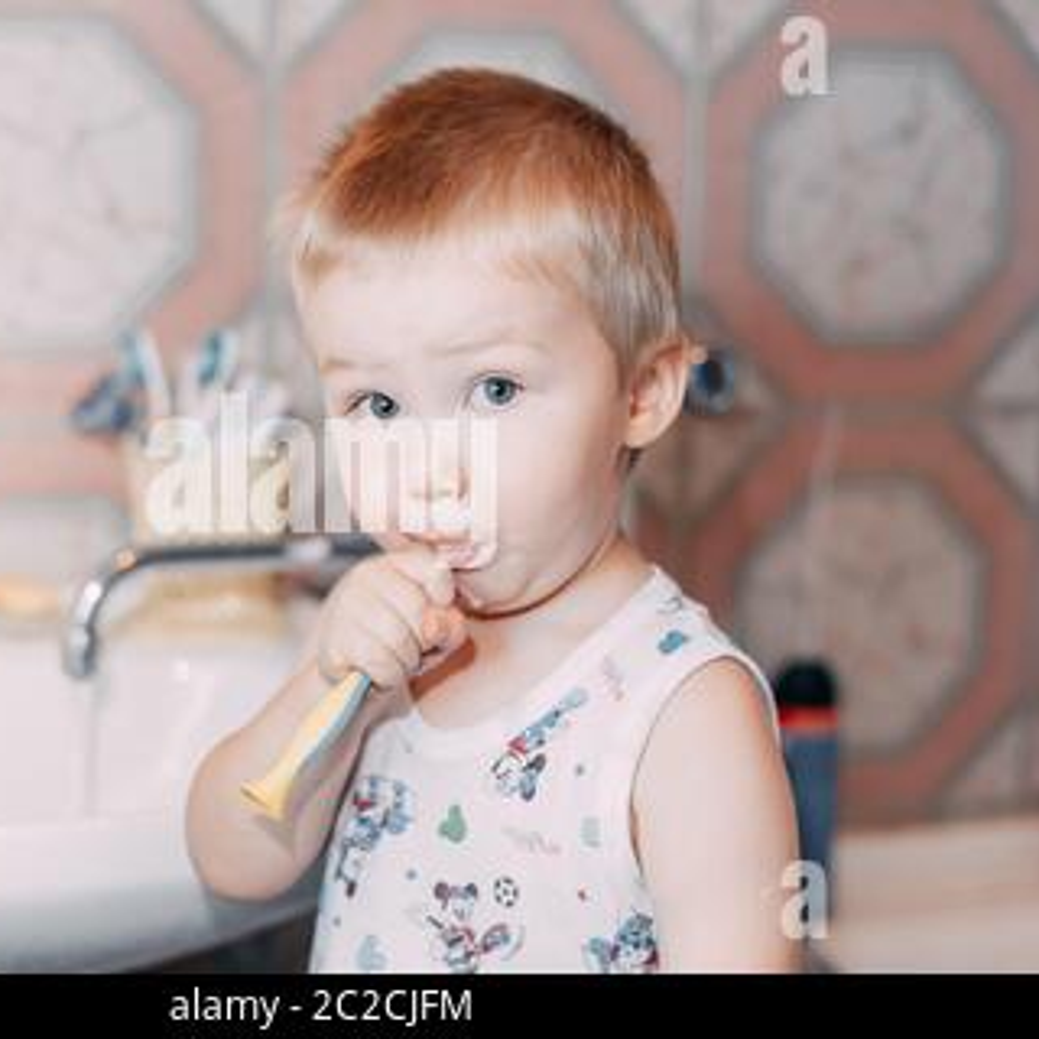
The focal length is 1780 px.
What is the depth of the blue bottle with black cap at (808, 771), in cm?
110.6
